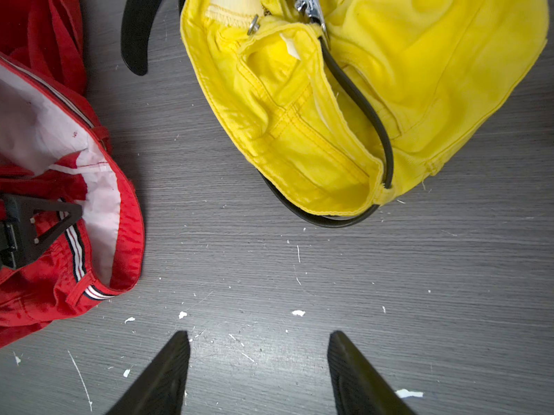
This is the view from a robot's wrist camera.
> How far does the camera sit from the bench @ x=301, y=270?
0.245 m
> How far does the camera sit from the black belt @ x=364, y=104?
0.192 m
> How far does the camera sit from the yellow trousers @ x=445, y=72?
0.200 m
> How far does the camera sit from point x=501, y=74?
0.187 m
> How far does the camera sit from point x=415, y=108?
0.208 m
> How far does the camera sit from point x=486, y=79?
0.191 m
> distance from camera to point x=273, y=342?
0.246 m
